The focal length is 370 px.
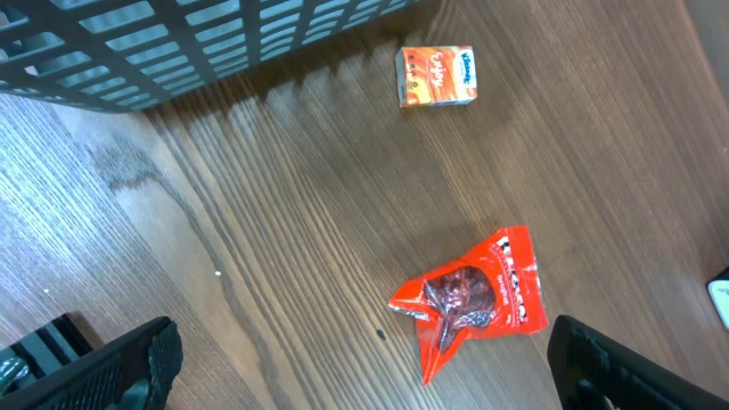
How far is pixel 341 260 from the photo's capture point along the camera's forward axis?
1.171 ft

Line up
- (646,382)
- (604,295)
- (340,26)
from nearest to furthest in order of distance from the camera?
(646,382) < (340,26) < (604,295)

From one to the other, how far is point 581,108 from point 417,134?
0.201 m

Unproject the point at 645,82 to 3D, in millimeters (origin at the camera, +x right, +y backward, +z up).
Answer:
(333, -434, 147)

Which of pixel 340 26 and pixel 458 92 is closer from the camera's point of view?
pixel 340 26

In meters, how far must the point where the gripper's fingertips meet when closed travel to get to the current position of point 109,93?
0.224

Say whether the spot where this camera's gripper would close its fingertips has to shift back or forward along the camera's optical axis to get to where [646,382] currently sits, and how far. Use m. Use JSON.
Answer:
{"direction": "back", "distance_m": 0.032}

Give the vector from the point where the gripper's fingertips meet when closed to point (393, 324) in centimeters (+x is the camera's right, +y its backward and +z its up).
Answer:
(2.9, -27.4, -8.4)

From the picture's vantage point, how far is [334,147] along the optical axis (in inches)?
13.94

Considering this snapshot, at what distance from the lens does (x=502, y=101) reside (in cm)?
39.3

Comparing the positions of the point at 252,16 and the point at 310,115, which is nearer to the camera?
the point at 252,16

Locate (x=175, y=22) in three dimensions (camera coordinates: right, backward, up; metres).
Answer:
(-0.086, -0.167, 0.084)

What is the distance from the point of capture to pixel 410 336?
374 millimetres

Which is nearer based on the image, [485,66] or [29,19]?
[29,19]

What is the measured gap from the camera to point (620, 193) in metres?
0.429

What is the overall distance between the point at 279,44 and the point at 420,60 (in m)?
0.135

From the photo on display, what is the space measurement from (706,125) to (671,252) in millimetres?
165

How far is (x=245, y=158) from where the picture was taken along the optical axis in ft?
1.103

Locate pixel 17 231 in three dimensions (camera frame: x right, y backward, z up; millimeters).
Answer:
(-283, -298, -21)

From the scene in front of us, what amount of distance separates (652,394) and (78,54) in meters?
0.221

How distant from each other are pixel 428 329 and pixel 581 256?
0.208 m

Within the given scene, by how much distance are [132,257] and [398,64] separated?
29.7cm

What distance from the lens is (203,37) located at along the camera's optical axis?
0.196m

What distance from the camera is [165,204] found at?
0.323 metres

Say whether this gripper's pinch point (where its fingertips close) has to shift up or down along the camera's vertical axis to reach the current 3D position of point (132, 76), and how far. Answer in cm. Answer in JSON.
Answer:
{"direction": "up", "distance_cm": 10.8}

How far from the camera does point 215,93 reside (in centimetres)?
32.9

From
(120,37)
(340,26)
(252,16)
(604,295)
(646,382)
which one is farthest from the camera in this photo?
(604,295)
